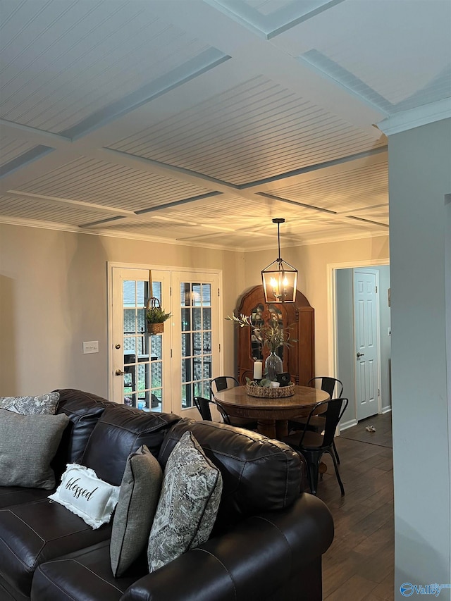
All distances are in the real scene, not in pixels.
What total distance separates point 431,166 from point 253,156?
1008mm

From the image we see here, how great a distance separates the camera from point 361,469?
451 cm

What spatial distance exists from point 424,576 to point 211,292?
14.9 ft

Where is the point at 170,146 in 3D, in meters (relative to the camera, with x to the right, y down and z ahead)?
(-0.30, -0.84, 2.48)

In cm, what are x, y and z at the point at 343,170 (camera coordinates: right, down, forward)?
(75, -83, 289)

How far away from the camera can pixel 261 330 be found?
14.9 feet

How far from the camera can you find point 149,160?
2723mm

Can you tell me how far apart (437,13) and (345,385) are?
5.14 meters

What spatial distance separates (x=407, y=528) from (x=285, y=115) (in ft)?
6.50

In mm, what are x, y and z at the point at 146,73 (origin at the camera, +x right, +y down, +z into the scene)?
(-299, -862, 1732)

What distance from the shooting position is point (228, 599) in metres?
1.48

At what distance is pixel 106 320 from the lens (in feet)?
16.5

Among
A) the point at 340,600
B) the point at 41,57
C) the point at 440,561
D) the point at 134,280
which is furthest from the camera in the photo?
the point at 134,280

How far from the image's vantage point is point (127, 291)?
527 centimetres

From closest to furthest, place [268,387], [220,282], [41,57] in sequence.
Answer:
[41,57]
[268,387]
[220,282]

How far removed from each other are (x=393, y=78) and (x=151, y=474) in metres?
1.85

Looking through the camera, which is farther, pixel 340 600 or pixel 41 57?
pixel 340 600

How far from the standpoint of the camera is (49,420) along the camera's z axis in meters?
2.89

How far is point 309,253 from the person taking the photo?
233 inches

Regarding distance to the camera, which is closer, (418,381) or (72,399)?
(418,381)

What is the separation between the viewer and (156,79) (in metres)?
1.78

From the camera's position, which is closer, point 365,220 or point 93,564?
point 93,564

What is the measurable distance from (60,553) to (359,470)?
10.7 ft
